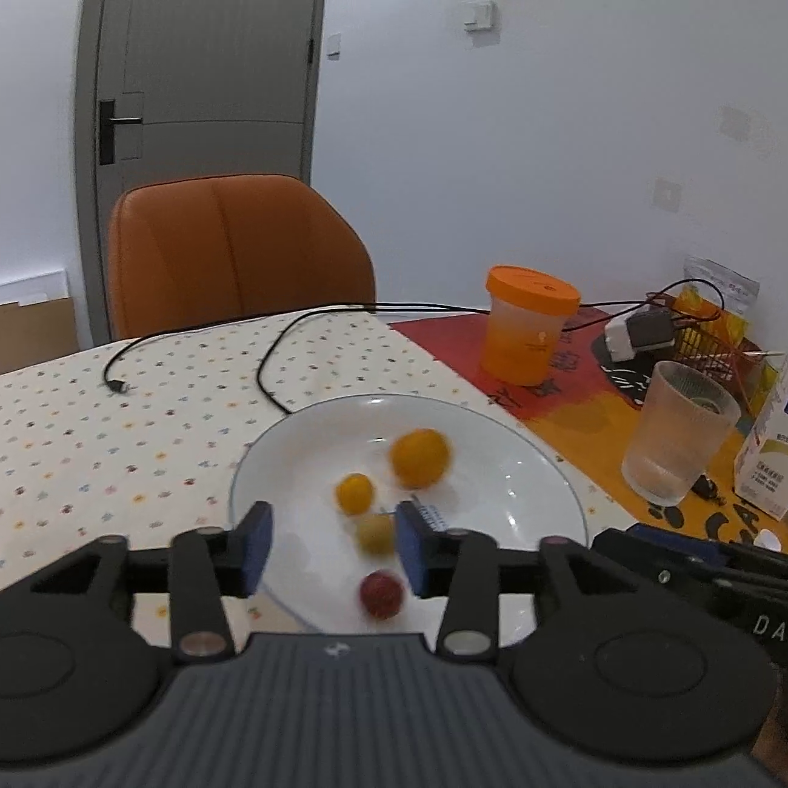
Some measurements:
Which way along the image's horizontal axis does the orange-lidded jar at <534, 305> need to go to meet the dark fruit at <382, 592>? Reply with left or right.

Left.

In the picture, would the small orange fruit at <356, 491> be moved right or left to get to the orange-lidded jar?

Right.

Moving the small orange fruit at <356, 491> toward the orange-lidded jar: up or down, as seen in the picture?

Up.

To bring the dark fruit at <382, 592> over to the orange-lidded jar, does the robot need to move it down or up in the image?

Up.

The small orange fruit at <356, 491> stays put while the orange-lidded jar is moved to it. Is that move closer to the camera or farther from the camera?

Closer.

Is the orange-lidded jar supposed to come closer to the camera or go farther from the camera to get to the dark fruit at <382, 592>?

Closer.

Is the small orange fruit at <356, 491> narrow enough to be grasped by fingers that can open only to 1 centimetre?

Nope.

